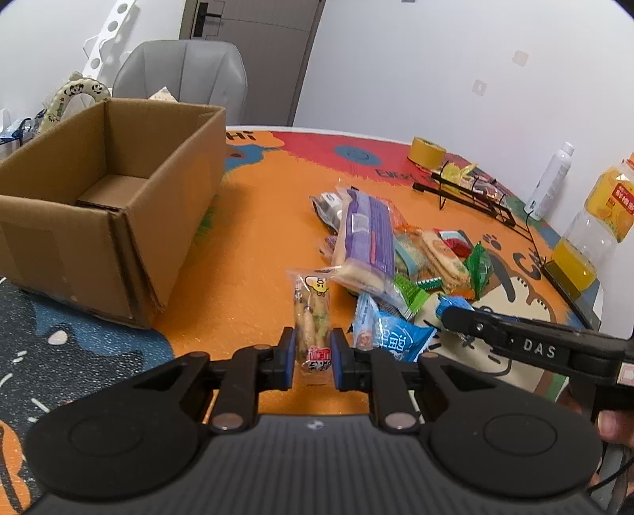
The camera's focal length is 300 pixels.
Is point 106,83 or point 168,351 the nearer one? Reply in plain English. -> Point 168,351 is in front.
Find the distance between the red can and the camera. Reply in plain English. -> I don't see any red can in this image.
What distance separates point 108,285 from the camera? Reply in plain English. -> Estimated at 136 millimetres.
